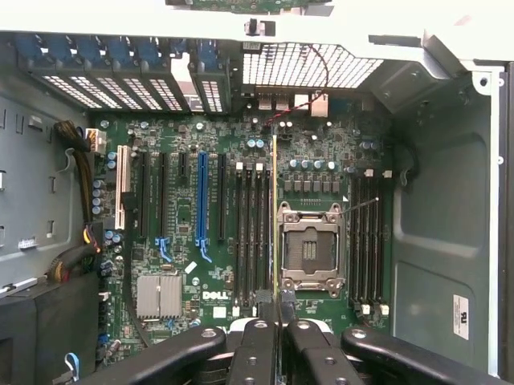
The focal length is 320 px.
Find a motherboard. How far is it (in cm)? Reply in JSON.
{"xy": [202, 180], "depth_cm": 33.0}
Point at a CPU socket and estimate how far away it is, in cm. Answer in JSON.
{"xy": [311, 234], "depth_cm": 34.0}
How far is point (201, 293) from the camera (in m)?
0.34
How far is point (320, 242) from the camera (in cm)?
34.0
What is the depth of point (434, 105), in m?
0.26
